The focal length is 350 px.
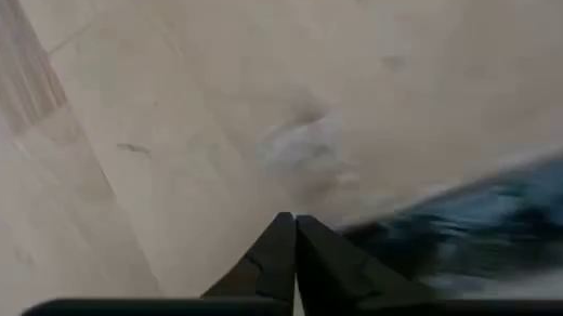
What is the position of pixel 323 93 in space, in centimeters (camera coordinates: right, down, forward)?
(1.3, -2.0, 11.4)

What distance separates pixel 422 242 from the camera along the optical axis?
106 mm

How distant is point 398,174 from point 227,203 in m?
0.055

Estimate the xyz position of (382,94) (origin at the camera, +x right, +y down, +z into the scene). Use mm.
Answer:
(31, -19, 112)

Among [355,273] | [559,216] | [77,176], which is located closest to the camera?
[355,273]

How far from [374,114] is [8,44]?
0.453 ft

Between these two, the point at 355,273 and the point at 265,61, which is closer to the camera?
the point at 355,273

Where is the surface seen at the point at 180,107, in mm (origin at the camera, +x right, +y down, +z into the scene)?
(-35, -17, 120)

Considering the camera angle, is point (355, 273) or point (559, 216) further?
point (559, 216)

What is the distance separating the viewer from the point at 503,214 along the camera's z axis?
104mm

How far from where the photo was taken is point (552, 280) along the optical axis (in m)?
0.102

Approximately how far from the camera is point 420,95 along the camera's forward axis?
111mm

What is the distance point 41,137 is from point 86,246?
4.4cm

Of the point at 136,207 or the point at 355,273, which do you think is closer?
the point at 355,273

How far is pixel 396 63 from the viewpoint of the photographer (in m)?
0.112

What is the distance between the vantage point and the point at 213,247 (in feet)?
0.379

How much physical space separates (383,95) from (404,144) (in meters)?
0.016

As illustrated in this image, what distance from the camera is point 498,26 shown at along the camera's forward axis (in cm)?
10.9

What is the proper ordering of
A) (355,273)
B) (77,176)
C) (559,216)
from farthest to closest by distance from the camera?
(77,176) > (559,216) > (355,273)

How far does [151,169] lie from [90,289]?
4.9 cm

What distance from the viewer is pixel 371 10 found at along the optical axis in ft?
0.373

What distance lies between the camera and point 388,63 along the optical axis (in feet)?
0.368
